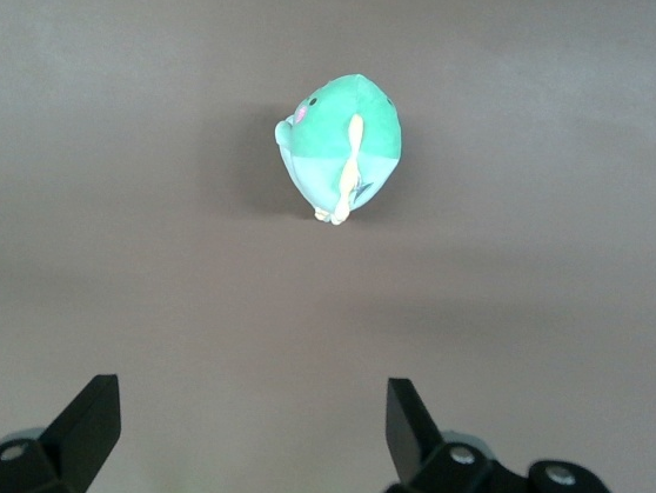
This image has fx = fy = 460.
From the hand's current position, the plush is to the right.
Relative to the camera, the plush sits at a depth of 15.4in.
